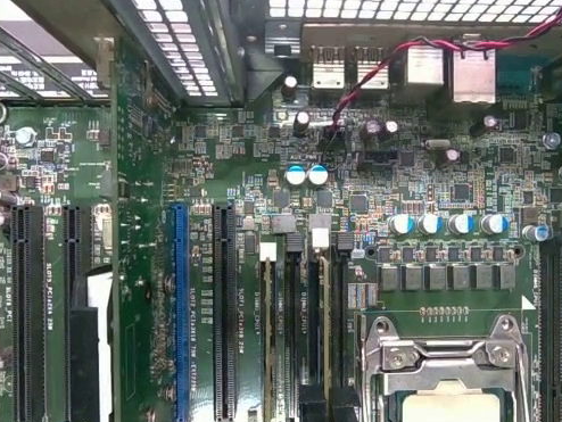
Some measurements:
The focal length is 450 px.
the point at (283, 173) further from lens than the point at (114, 77)
Answer yes or no. Answer: Yes
If I'm looking through this camera, how far away is the socket at (453, 390)? [cm] Answer: Approx. 18.6 cm
Give the depth of the point at (474, 127) relative to the camera. [cm] Answer: Approx. 19.4 cm
Would you say the point at (476, 276) sits under 46 cm away from the camera? Answer yes or no. Answer: Yes
Depth of the point at (439, 331) from the viewer? [cm] Answer: Approx. 19.3 cm
Give the 3D distance separating the point at (418, 405) and the socket at (453, 390). [cm] Answer: Approx. 1.7 cm
What's the camera depth reading for the point at (236, 270)? [cm] Answer: Approx. 19.1 cm
How far away does the point at (418, 405) sit from the point where this was shot? [cm] Answer: Approx. 18.5 cm
